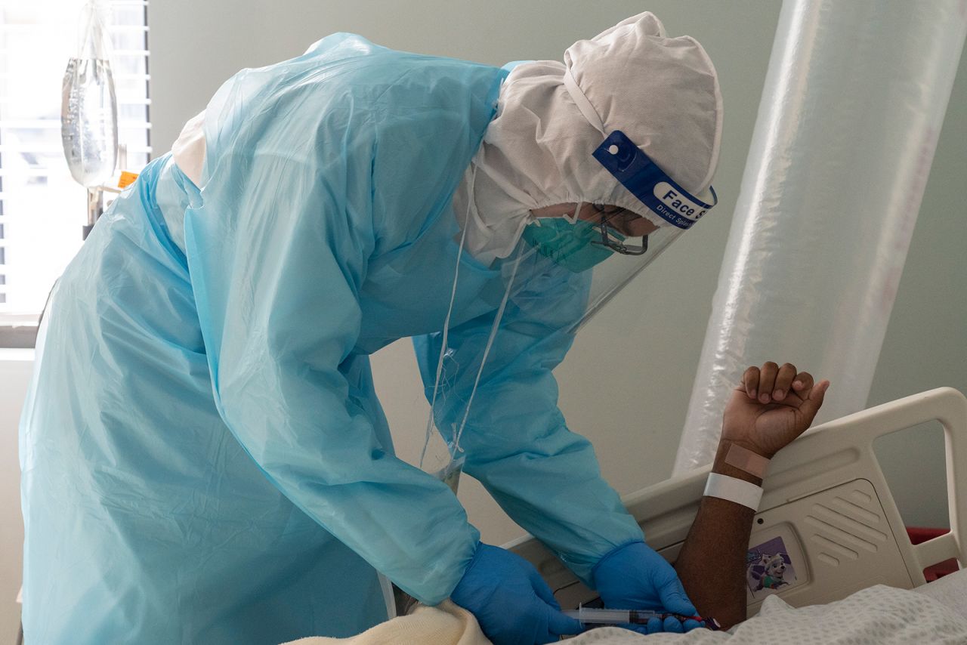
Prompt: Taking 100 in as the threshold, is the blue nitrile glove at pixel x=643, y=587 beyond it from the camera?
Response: No

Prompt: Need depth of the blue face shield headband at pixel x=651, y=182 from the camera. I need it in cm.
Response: Somewhere near 156.1 cm.

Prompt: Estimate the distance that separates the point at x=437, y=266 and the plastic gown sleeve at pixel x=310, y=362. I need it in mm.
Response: Best guess: 239 mm.

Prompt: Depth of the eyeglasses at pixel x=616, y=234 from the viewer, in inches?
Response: Close to 65.1 in.

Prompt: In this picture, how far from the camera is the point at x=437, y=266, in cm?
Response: Looks like 168.6 cm.

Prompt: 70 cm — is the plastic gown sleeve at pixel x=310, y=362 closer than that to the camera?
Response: No

